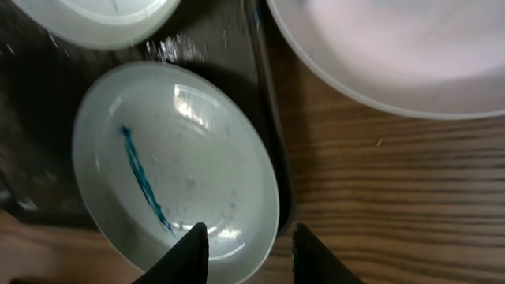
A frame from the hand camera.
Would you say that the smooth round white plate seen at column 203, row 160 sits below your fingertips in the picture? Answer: No.
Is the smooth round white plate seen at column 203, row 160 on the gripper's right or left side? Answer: left
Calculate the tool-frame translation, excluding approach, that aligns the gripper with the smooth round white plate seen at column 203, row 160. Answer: You'd move 1.4 inches left and 0.8 inches down.
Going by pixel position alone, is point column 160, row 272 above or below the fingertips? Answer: In the image, point column 160, row 272 is below the fingertips.
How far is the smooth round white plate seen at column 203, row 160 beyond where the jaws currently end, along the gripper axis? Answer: 3.7 inches from the fingertips.
